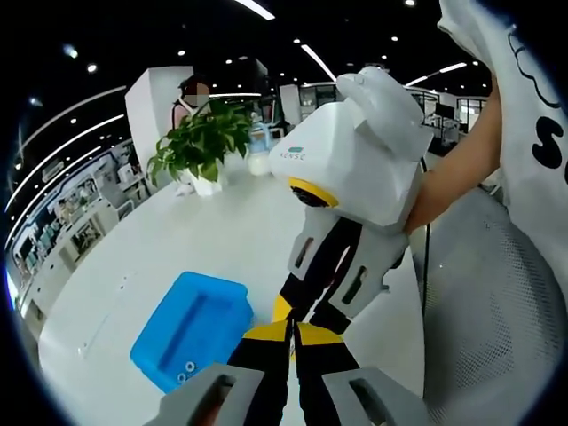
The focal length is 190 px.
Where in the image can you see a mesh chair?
(488, 311)

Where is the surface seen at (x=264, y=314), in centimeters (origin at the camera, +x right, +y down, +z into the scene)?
(-4.1, 12.0, 24.3)

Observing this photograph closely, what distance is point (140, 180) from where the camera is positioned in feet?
6.804

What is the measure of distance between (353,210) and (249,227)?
0.367m

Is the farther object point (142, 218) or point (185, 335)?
point (142, 218)

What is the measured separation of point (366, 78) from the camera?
0.203 feet

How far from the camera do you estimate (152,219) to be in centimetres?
57.6

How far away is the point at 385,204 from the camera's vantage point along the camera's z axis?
78 millimetres

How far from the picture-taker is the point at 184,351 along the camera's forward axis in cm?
19.1

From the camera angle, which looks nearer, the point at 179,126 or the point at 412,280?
the point at 412,280

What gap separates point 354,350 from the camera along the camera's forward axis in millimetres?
183

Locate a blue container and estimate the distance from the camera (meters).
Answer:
[191, 327], 0.224 meters

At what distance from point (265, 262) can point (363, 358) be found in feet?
0.741

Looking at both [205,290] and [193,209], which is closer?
[205,290]

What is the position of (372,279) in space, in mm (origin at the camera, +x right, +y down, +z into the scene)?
(50, 31, 108)

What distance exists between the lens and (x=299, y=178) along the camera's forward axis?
0.083m

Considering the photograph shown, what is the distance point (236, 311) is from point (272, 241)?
188 millimetres

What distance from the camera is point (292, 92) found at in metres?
4.568

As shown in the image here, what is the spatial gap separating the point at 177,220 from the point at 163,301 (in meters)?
0.392

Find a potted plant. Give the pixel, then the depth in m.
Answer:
(204,137), 0.447 m
